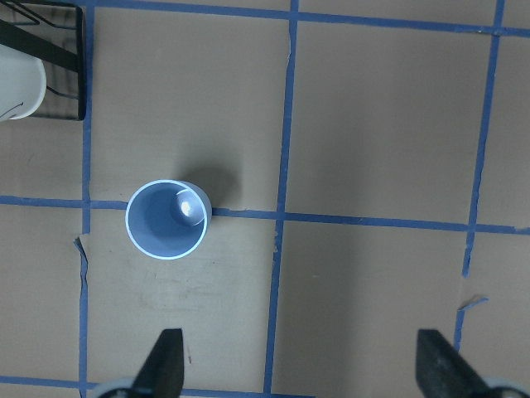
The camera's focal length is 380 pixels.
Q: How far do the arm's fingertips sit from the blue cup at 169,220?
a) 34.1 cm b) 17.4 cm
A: a
